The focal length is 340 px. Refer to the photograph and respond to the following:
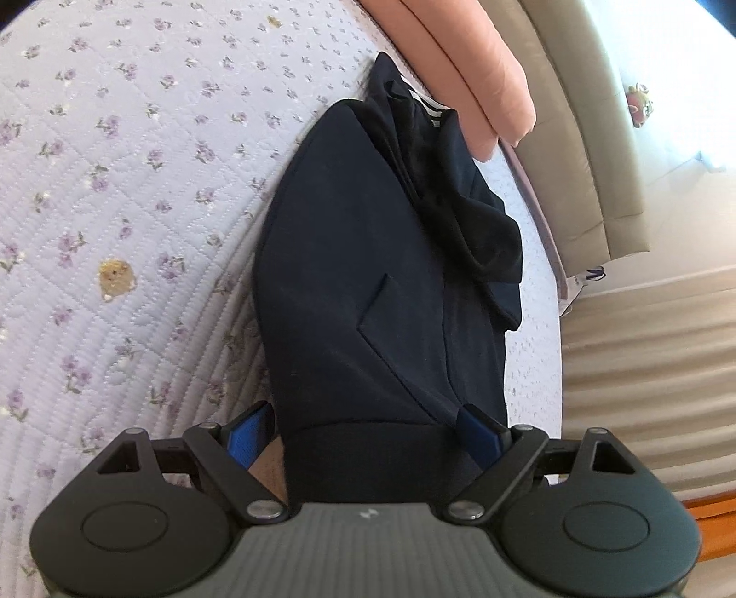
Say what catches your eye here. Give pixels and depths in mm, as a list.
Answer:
- dark navy sweatshirt (368, 257): 306 mm
- quilted floral bedspread (115, 184): 146 mm

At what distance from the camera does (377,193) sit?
1.120 feet

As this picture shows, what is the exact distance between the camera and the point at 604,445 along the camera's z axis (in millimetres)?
78

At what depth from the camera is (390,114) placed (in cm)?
37.5

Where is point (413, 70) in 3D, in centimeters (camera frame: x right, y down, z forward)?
(9.3, -53.3, 56.3)

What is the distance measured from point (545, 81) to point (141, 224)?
4.547ft

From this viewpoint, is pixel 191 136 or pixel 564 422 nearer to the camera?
pixel 191 136

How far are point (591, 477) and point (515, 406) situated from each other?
65.6 cm

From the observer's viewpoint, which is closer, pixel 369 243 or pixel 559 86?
pixel 369 243

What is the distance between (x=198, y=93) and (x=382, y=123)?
228mm

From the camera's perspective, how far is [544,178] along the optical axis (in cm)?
125.0

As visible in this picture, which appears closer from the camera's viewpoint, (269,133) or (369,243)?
(269,133)

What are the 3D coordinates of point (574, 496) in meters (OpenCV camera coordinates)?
(0.045, 0.037, 0.059)

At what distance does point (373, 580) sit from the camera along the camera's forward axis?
43 millimetres

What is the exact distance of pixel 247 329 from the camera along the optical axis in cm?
21.1

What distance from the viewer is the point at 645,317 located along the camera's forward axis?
1.790 m

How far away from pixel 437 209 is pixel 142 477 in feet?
1.381

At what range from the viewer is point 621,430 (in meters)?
1.532
